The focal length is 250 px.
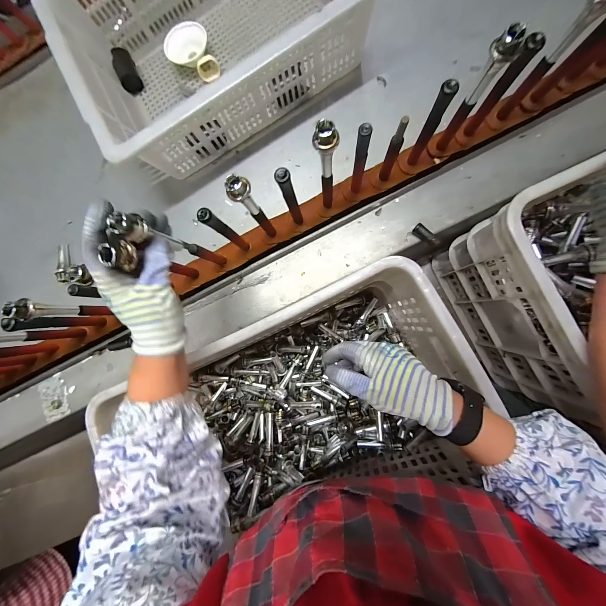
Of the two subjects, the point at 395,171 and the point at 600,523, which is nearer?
the point at 600,523

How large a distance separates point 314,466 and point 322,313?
0.31 m

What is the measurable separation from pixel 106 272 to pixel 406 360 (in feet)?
1.05

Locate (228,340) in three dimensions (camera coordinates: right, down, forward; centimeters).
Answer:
(-10.4, 5.3, 35.8)

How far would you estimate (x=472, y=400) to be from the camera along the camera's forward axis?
26.7 cm

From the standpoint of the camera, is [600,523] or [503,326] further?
[503,326]

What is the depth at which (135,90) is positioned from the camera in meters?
0.54

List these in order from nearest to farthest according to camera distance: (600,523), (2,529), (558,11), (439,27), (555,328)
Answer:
1. (600,523)
2. (555,328)
3. (558,11)
4. (439,27)
5. (2,529)

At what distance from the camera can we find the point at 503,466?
25.3 centimetres

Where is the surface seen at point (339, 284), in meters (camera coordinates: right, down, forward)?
(0.050, -0.026, 0.346)

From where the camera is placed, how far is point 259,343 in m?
0.56

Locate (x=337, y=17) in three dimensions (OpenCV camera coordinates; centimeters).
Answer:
(4.9, -40.3, 35.9)

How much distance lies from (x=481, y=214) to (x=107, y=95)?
0.71 m

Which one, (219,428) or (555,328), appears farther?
(219,428)

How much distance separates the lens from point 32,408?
1.746 feet

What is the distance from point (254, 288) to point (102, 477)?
1.026ft

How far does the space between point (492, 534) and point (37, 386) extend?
0.77 m

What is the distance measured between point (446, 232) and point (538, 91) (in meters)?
0.24

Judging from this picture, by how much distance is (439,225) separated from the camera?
436 millimetres

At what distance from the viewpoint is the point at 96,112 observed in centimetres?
39.9

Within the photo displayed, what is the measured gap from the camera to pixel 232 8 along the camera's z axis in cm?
54.2

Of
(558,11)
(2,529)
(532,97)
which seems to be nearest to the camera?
(532,97)

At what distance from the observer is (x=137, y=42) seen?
21.60 inches
